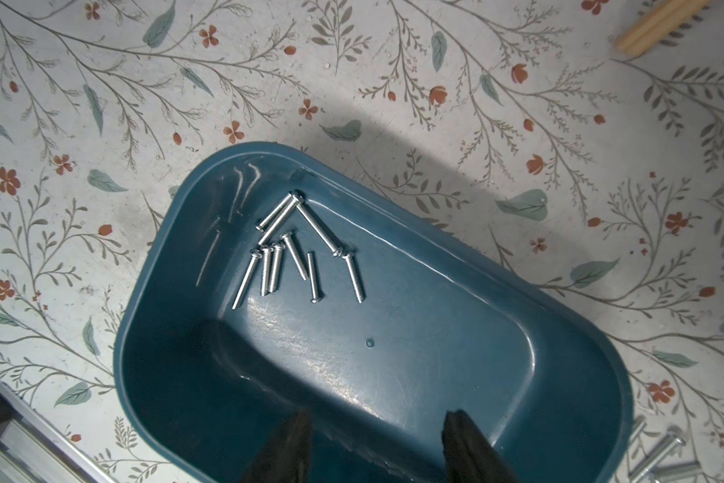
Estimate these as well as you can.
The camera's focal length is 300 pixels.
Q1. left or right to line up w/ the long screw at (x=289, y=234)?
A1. left

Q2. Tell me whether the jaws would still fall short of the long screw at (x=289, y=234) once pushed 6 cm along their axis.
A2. yes

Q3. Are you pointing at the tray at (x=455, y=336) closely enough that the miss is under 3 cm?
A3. no

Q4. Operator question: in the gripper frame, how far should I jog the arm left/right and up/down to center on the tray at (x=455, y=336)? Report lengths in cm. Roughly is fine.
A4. right: 5; down: 5

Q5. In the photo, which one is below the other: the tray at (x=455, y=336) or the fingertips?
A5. the fingertips

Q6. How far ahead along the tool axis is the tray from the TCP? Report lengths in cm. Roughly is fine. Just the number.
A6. 10

